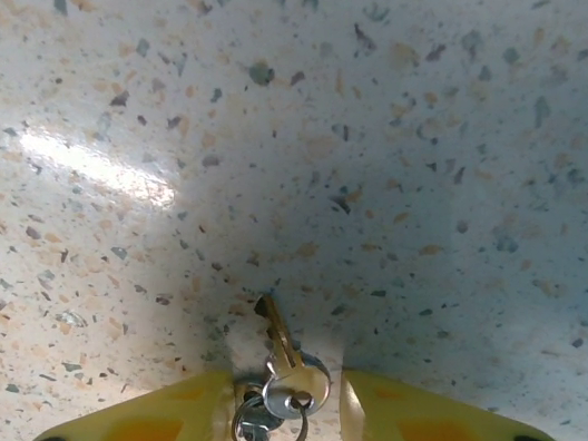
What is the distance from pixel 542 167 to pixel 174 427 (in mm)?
72

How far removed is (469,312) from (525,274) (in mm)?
12

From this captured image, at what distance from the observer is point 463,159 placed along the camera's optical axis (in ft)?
0.228

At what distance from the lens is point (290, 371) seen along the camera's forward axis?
0.087 meters

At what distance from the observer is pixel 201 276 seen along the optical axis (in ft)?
0.266

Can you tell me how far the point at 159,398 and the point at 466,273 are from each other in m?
0.059

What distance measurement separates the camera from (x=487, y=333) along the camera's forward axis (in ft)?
0.275

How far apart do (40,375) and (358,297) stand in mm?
73

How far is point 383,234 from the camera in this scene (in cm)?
7.6

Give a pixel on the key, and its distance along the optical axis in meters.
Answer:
(284, 356), 0.086 meters

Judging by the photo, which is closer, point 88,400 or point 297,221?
point 297,221

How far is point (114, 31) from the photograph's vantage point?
0.208 feet

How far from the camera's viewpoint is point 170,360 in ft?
0.296

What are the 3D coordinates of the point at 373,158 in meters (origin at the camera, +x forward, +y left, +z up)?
(0.070, -0.013, 0.010)

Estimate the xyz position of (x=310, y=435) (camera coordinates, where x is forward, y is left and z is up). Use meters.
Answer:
(0.098, -0.004, -0.049)

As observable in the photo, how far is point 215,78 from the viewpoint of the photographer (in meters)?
0.066

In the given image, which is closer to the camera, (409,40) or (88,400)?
(409,40)
